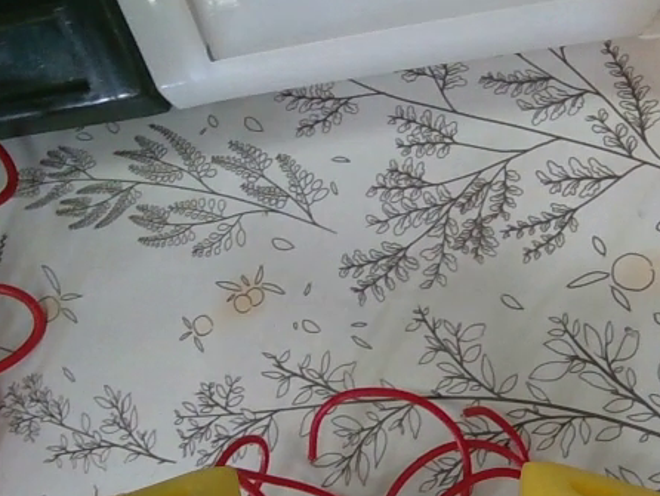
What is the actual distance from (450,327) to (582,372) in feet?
0.10

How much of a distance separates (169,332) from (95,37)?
75 millimetres

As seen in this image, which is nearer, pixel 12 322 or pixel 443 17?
pixel 443 17

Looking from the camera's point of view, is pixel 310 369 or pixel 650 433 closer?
pixel 650 433

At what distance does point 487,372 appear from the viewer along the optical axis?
0.13 m

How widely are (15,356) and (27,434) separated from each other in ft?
0.07

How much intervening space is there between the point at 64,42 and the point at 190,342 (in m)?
0.08

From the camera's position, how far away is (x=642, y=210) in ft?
0.42

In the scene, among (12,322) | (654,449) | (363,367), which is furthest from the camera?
(12,322)

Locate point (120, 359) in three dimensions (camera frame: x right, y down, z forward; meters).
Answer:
(-0.058, 0.031, 0.163)

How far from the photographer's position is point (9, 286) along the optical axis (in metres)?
0.17

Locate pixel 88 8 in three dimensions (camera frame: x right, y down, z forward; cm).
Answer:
(-5.2, -5.2, 13.1)

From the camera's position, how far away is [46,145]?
0.19 metres

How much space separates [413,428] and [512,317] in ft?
0.12

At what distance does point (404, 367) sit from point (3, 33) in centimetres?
12.3

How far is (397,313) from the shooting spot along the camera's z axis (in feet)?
0.46

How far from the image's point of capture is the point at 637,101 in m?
0.13

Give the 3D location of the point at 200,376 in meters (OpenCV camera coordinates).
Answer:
(-0.034, 0.034, 0.154)

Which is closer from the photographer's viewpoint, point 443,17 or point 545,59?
point 443,17

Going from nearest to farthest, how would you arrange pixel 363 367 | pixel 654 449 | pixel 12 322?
pixel 654 449, pixel 363 367, pixel 12 322

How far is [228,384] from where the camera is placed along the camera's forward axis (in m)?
0.15

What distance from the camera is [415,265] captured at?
14.2 centimetres

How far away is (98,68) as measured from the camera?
14.0cm
